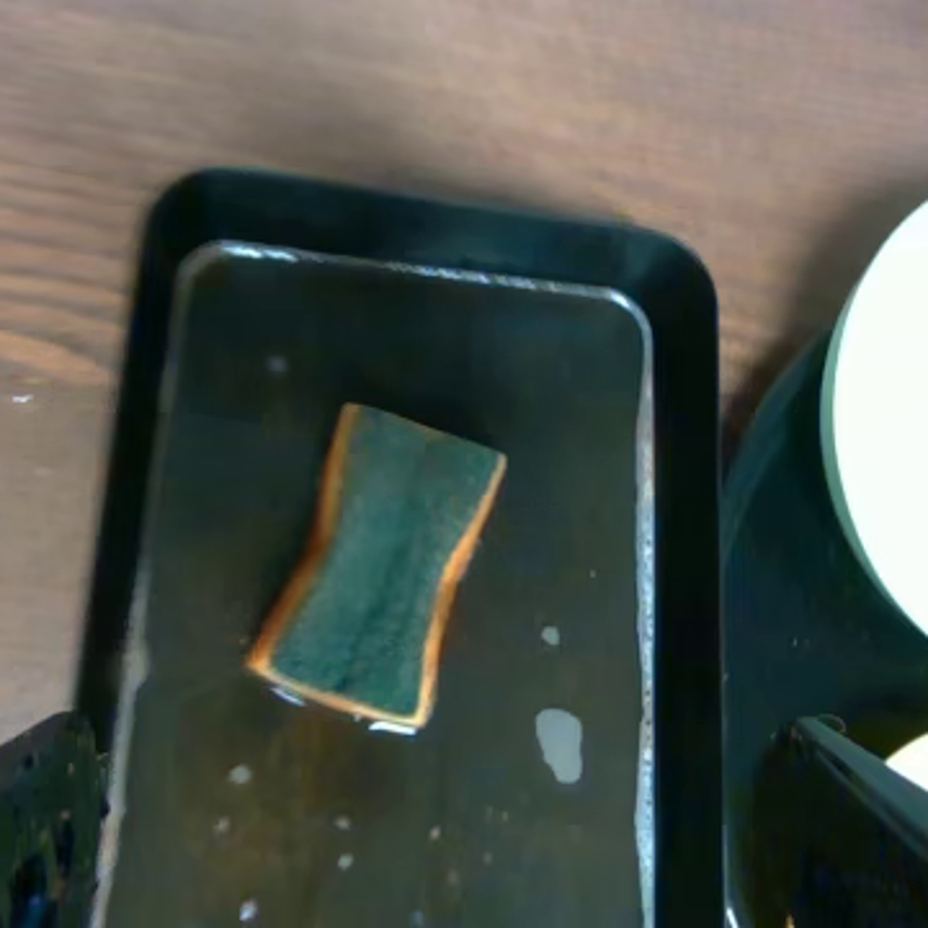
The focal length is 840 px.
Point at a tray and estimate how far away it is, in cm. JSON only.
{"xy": [509, 323], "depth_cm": 30.5}
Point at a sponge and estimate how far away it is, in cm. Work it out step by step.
Position in the image: (349, 648)
Endpoints: (333, 705), (425, 429)
Size in pixels = √((425 − 333)² + (705 − 429)²) = 291 px
Actual size ≈ 8.7 cm
Distance = focal length × actual size ÷ size in pixels = 840 × 8.7 ÷ 291 = 25.1 cm
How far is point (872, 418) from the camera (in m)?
0.301
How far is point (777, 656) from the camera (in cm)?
29.7
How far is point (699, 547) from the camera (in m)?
0.271
